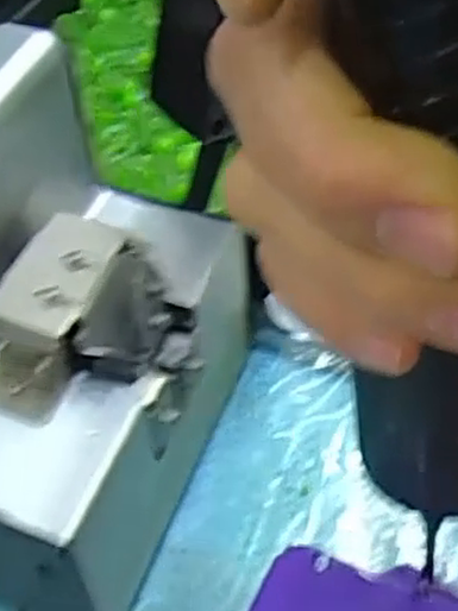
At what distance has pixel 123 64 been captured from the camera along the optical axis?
0.443 metres

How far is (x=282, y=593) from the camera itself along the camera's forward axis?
209 mm

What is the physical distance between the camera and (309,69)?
0.408ft

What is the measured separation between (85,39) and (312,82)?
1.176 feet

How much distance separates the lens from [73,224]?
0.870 feet

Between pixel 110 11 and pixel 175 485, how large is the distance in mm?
286

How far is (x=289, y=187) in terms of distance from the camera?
12.8cm

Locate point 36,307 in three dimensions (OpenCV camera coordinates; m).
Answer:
(-0.055, 0.000, 0.245)

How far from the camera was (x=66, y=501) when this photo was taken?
234mm

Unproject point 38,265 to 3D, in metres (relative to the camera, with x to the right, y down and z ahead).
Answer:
(-0.056, -0.012, 0.253)

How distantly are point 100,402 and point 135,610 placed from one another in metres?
0.085

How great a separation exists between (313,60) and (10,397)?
0.531 ft

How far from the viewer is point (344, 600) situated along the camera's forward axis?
208 mm

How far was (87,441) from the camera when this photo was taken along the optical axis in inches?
9.63

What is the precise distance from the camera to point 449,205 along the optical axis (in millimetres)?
119

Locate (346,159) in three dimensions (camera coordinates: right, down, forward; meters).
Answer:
(0.016, -0.020, 0.120)
